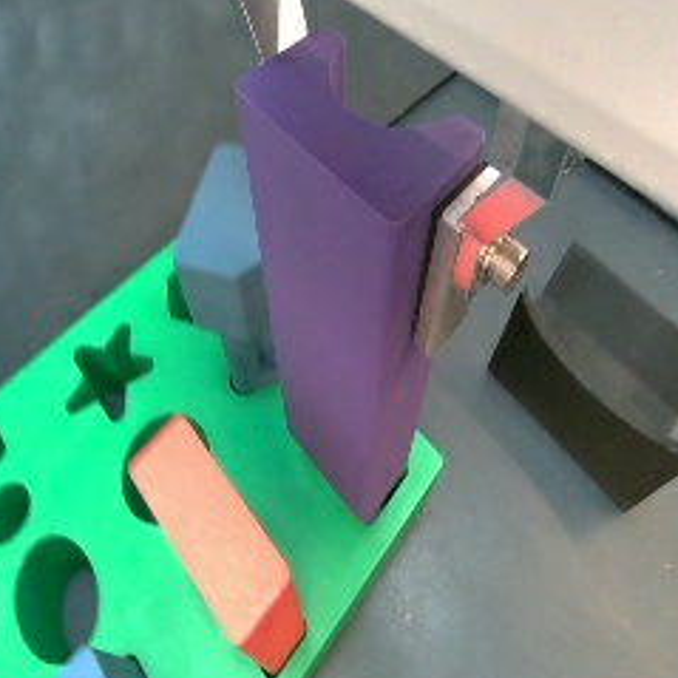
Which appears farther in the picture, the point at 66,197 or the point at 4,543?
the point at 66,197

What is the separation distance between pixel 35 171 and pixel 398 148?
0.312 meters

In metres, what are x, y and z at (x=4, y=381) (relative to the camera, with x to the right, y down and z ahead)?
(-0.242, 0.023, 0.314)

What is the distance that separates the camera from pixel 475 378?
351 mm

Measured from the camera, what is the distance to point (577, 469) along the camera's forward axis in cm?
32.2

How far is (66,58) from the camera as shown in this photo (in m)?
0.317

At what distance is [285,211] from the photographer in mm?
136

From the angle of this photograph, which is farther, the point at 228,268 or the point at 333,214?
the point at 228,268

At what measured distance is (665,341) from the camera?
334 millimetres

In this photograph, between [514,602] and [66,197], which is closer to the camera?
[514,602]

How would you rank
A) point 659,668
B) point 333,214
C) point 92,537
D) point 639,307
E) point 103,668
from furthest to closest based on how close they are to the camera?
1. point 639,307
2. point 659,668
3. point 92,537
4. point 103,668
5. point 333,214

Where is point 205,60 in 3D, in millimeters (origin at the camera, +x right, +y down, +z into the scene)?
(-111, -174, 366)

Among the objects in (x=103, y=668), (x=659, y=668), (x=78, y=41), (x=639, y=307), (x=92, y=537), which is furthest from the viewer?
(x=639, y=307)

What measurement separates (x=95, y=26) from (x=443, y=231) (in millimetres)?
336

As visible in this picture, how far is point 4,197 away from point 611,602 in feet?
1.499

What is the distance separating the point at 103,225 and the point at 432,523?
29.6 centimetres

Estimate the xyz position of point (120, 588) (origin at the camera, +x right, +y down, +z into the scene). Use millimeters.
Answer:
(-117, 101, 235)

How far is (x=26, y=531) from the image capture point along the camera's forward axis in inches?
9.68

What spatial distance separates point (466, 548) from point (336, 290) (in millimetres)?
218

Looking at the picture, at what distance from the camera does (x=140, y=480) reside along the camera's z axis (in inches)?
6.20

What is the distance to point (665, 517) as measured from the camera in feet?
1.011

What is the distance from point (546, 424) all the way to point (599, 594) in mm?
89

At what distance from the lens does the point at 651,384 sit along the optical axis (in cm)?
34.1
